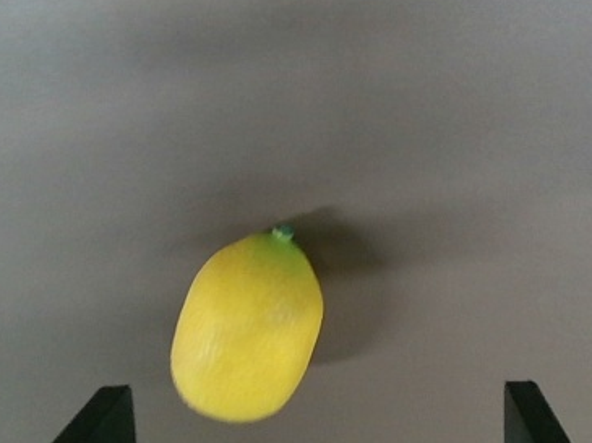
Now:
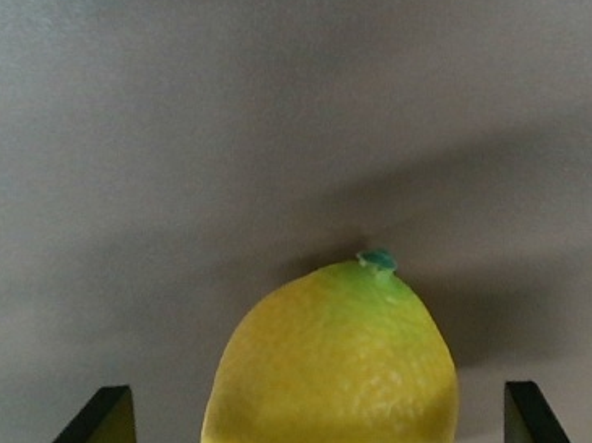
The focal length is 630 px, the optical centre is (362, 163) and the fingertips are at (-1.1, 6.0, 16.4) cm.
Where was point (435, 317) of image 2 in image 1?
[318, 273]
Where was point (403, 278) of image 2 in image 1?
[298, 241]
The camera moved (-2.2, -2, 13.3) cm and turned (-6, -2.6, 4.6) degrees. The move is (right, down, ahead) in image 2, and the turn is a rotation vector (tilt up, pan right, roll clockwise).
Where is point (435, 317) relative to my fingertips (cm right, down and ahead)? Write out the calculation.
Same point in image 1: (318, 273)
Lens distortion: small
Corrected for the turn = (318, 273) rotated by (6, 2.6, -4.6) degrees = (353, 208)
Disparity in y = 208 - 317 = -109 px
Pixels from centre = 208 - 163 = 45 px
Depth = (focal length * move down - pixels from centre * move ahead) / disparity = (630 * (-2) - 45 * 13.3) / (-109) = (-1260 - 598.5) / (-109) = -1858.5 / (-109) = 17.1 cm
Right of the camera = (x - centre x) * depth / focal length = (435 - 362) * 17.1 / 630 = 2.0 cm
Down from the camera = (y - centre y) * depth / focal length = (317 - 163) * 17.1 / 630 = 4.2 cm
From the fingertips = (right, down, depth) - fingertips = (2.0, 4.2, 17.1) - (-1.1, 6.0, 16.4) = (3.1, -1.8, 0.7) cm
Between the fingers? maybe
